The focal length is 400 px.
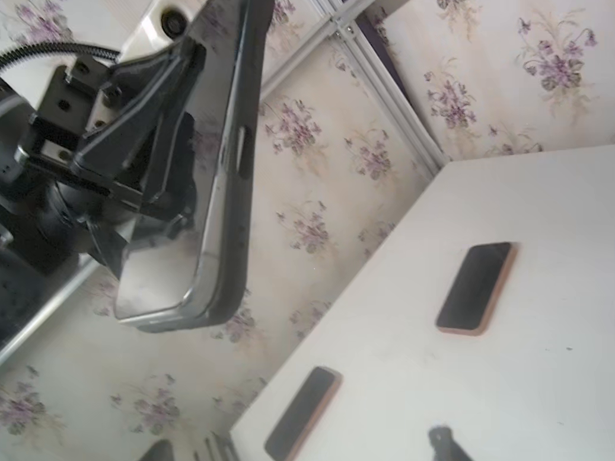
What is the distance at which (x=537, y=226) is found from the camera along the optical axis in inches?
23.08

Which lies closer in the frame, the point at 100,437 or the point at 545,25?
the point at 545,25

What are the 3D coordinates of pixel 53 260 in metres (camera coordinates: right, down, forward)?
(-0.191, 0.021, 0.296)

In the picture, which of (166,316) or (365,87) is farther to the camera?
(365,87)

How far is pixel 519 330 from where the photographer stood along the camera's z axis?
0.483 metres

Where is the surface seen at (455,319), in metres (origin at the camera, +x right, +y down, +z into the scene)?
(0.201, 0.114, 0.550)

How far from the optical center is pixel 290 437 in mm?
607

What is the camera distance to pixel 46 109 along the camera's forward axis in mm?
217

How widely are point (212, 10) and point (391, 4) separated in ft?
2.391

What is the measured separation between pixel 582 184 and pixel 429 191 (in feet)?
1.047

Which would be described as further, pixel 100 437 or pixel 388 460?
pixel 100 437

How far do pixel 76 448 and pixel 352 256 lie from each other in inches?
24.75

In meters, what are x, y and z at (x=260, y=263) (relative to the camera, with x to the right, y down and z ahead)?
(-0.097, 0.065, 0.818)

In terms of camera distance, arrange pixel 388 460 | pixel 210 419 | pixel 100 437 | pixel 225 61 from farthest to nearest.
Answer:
pixel 210 419 > pixel 100 437 > pixel 388 460 > pixel 225 61

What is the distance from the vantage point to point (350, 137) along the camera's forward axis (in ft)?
2.901

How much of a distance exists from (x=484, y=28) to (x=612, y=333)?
0.503 meters

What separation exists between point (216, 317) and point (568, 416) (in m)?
0.403

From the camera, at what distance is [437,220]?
2.529ft

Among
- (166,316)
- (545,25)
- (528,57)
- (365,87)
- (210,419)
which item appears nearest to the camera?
(166,316)

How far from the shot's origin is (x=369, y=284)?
30.50 inches

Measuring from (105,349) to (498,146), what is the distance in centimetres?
82.6

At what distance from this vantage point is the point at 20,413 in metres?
0.659

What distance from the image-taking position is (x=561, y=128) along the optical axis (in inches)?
26.73
